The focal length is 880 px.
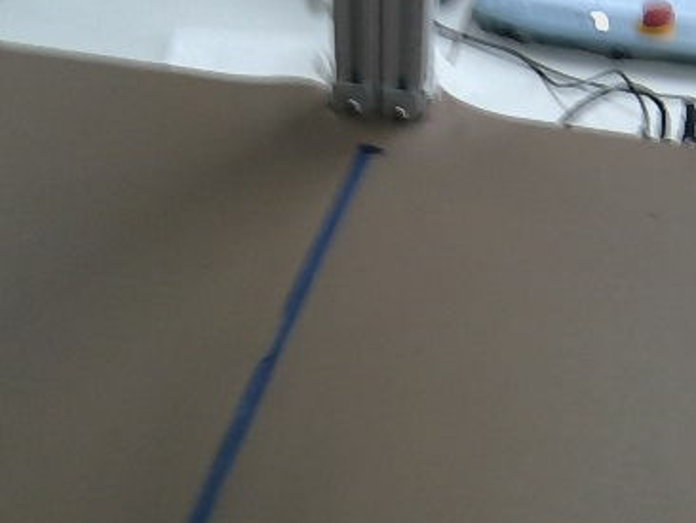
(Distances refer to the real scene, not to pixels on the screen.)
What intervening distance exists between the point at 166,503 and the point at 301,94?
1.058 ft

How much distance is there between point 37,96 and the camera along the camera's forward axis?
63.9 cm

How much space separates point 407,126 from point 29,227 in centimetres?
24.7

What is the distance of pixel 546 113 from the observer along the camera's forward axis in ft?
2.51

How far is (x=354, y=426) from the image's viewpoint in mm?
428

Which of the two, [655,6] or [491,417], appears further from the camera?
[655,6]

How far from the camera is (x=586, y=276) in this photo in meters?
0.49

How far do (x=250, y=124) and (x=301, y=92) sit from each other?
0.156 feet

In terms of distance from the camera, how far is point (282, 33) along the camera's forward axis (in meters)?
0.87

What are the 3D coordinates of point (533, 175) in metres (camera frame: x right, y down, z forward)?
(0.118, -0.054, 0.555)

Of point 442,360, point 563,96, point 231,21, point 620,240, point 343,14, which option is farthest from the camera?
point 231,21

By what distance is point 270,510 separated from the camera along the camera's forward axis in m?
0.40

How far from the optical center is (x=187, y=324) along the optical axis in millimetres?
480

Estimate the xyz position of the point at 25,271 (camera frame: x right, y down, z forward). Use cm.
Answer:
(-18.4, 0.6, 51.5)

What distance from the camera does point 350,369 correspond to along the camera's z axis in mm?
453

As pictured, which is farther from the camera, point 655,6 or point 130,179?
point 655,6

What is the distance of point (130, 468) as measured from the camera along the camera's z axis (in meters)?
0.42

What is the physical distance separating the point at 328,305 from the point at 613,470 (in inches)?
6.86

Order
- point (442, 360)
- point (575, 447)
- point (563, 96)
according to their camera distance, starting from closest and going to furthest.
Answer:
1. point (575, 447)
2. point (442, 360)
3. point (563, 96)

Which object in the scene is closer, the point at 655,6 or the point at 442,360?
the point at 442,360

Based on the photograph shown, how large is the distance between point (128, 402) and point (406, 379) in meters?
0.14

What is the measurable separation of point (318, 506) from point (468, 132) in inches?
11.42

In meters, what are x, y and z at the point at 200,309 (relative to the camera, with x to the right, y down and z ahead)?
(-0.081, 0.026, 0.487)
